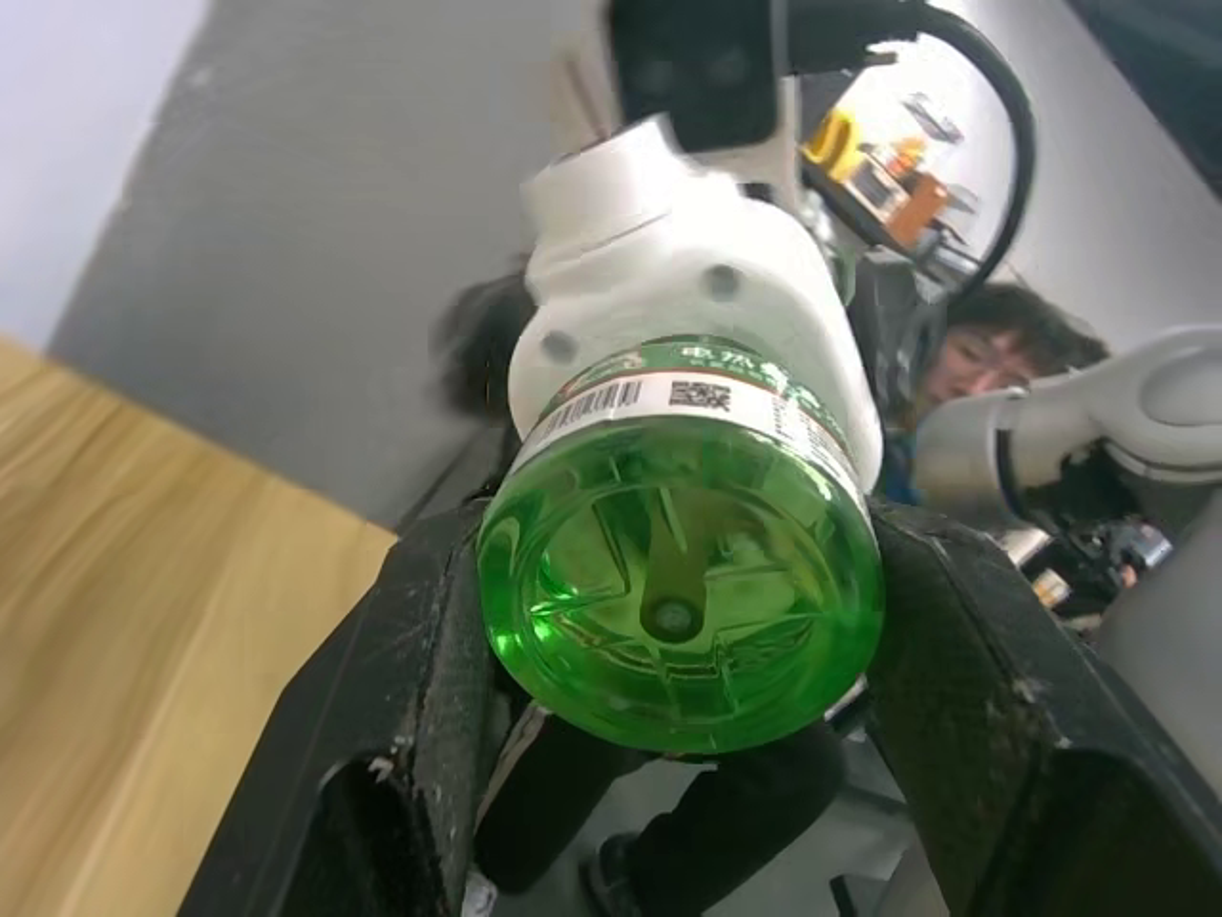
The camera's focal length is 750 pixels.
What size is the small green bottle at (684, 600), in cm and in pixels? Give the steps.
Physical size ~ 5.2 cm
Edges: (623, 354), (722, 752)
Size in the image = sqrt((722 - 623)**2 + (752 - 354)**2) = 410 px
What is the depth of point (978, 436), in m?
0.331
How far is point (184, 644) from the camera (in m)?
0.387
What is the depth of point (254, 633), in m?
0.422
